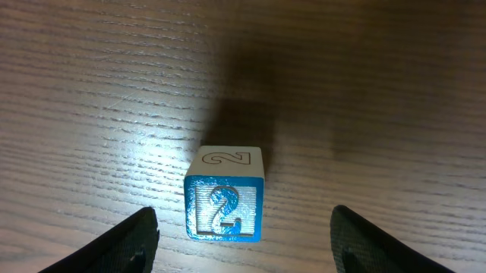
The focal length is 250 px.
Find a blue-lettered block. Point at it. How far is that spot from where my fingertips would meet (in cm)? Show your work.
Where the fingertips would meet: pixel (240, 225), depth: about 9.5 cm
Blue-lettered block: pixel (225, 177), depth: about 8.8 cm
Ahead = object depth - fingertip depth = 8.8 - 9.5 = -0.7 cm
Right of the fingertips: about -0.5 cm
Down from the fingertips: about -2.0 cm
Distance = sqrt(ahead^2 + right^2 + down^2) = sqrt((-0.7)^2 + (-0.5)^2 + (-2.0)^2) = 2.2 cm
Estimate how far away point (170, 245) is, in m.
0.136
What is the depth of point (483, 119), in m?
0.109
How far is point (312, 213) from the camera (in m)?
0.127
